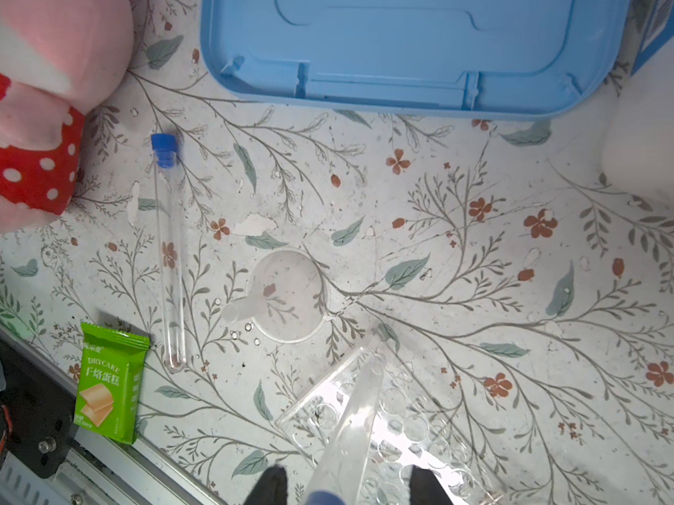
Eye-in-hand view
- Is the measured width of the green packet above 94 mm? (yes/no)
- no
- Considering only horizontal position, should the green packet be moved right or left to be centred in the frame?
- right
